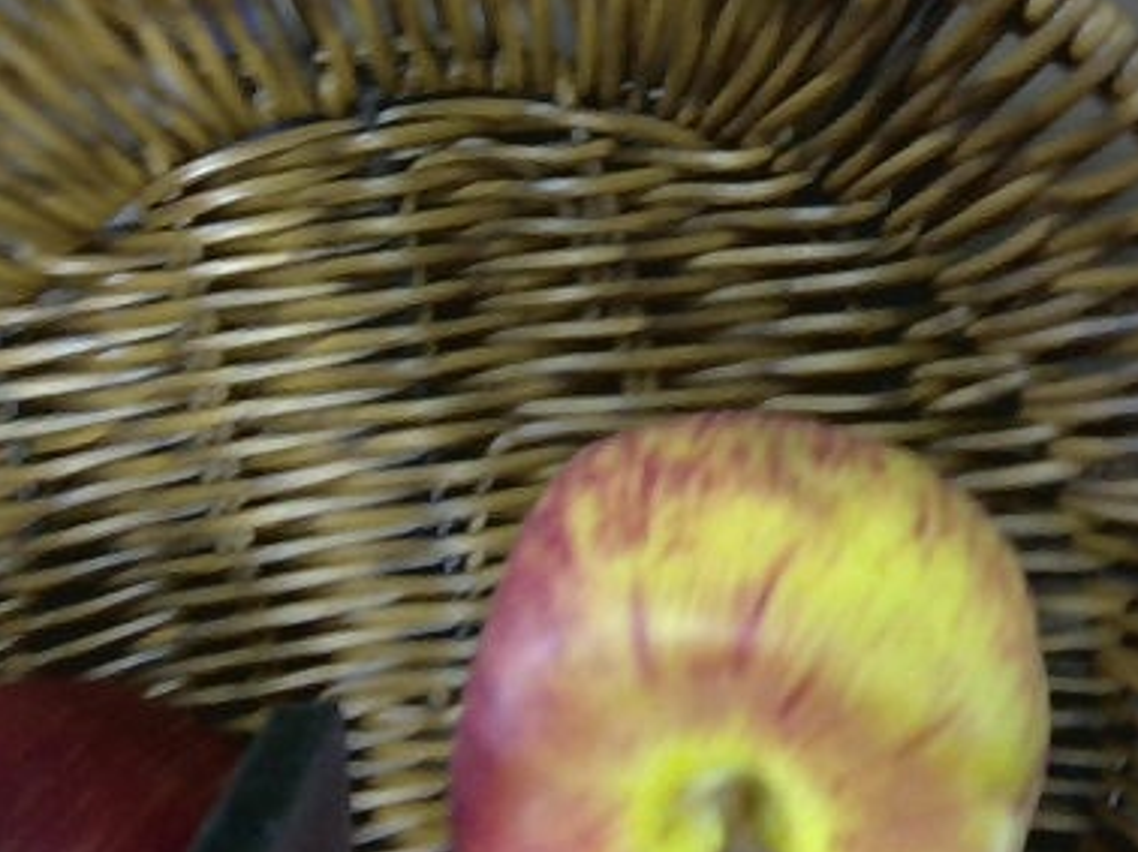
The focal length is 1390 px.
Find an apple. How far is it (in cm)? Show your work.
Location: (739, 721)
Opposite edges: (465, 712), (1046, 712)
Size in the image = 1046 - 465 = 581 px
Actual size ~ 5.5 cm
Distance from the camera = focal length * actual size / size in the image = 1390 * 5.5 / 581 = 13.2 cm
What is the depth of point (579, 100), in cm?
17.6
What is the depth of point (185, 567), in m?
0.191
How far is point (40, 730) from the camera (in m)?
0.177
